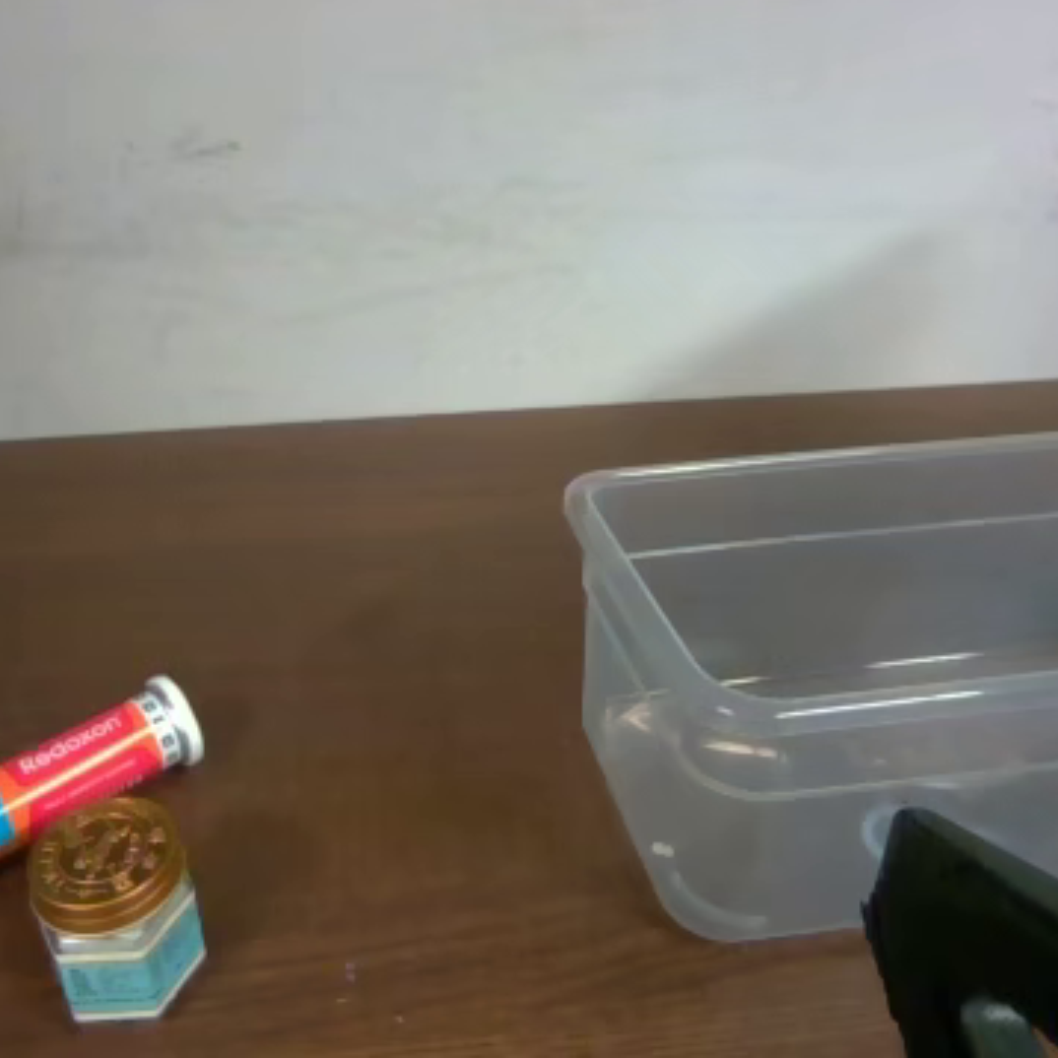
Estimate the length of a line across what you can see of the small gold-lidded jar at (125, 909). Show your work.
Real size ≈ 3.7 cm
Endpoints: (46, 936), (189, 888)
Size in pixels = √((189 - 46)² + (936 - 888)²) = 151 px
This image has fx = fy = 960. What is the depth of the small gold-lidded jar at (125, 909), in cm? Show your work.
Distance from the camera = focal length · real size / size in pixels = 960 · 3.7 / 151 = 23.5 cm
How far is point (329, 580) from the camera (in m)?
0.458
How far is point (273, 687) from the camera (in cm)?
39.0
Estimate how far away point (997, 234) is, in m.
0.615
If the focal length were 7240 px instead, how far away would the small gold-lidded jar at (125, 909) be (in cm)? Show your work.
Distance from the camera = focal length · real size / size in pixels = 7240 · 3.7 / 151 = 177.4 cm
